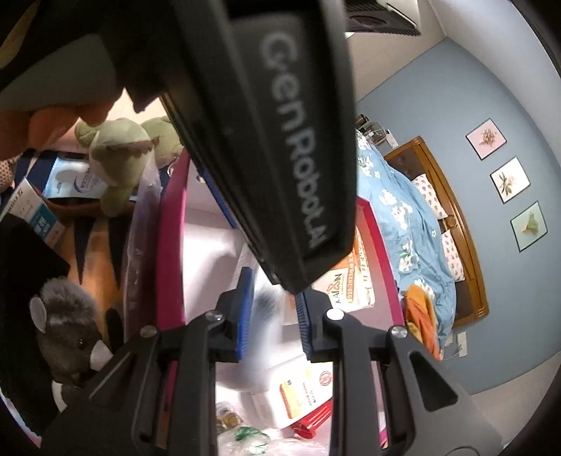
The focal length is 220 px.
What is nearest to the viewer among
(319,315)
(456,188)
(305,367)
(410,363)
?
(410,363)

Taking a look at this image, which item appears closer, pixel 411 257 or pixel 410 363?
pixel 410 363

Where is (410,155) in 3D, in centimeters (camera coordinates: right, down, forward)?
(132.0, -61.3, 168.0)

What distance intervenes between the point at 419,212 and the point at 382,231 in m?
0.699

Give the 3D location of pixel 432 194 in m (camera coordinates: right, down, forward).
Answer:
(1.323, -0.213, 1.411)

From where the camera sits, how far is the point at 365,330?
2.72 inches

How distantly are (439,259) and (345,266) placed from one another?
1.431m

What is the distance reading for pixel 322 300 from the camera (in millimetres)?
91

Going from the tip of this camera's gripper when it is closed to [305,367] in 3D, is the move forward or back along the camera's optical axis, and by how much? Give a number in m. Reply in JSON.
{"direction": "forward", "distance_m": 0.035}

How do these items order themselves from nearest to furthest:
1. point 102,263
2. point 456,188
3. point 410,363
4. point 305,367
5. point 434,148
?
point 410,363 < point 102,263 < point 305,367 < point 456,188 < point 434,148

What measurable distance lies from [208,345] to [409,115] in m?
2.529

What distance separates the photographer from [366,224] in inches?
9.27

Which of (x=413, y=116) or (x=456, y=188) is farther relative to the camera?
(x=413, y=116)

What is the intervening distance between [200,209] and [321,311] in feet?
0.539

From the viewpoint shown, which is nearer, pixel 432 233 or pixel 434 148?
pixel 432 233

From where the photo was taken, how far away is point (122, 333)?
0.386 ft

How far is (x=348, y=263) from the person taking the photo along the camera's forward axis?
0.176 metres

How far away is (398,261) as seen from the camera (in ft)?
2.785

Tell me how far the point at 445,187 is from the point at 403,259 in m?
1.147

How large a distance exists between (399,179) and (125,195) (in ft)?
5.466

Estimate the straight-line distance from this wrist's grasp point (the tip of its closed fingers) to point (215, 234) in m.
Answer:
0.102

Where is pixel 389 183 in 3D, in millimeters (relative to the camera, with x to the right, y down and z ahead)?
(767, -241, 1255)

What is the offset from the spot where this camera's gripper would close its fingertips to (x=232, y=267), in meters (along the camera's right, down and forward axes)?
(-0.040, 0.010, 0.076)

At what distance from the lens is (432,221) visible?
3.945 feet

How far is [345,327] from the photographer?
0.229ft

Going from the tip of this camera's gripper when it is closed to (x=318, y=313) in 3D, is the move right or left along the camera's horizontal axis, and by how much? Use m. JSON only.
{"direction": "right", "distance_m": 0.018}

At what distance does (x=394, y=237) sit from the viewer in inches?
32.94
